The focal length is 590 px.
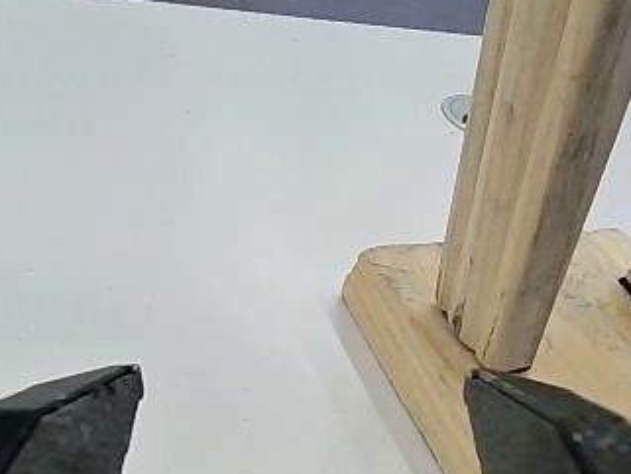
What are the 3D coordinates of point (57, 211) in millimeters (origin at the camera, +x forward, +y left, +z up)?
(235, 99, 9)

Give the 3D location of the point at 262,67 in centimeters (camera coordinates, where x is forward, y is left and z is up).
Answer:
(38.2, 3.2, 9.8)

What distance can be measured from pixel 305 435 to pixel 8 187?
0.502 ft

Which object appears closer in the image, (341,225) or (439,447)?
(439,447)

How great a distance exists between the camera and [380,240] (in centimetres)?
27.1

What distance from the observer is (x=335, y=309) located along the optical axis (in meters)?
0.228

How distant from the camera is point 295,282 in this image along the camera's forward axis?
9.27 inches

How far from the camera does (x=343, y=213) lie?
282 mm

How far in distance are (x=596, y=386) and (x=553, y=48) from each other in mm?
110

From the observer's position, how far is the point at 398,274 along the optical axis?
21.7cm

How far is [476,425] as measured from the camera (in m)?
0.092

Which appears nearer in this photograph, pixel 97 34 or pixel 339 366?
pixel 339 366

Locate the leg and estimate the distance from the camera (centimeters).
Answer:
[571, 91], 15.3 centimeters

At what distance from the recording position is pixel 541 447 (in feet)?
0.227

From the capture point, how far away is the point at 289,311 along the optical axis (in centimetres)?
22.1

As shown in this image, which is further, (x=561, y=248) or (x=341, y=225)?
(x=341, y=225)

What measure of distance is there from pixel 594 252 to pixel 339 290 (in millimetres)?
118

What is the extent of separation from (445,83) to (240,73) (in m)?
0.146
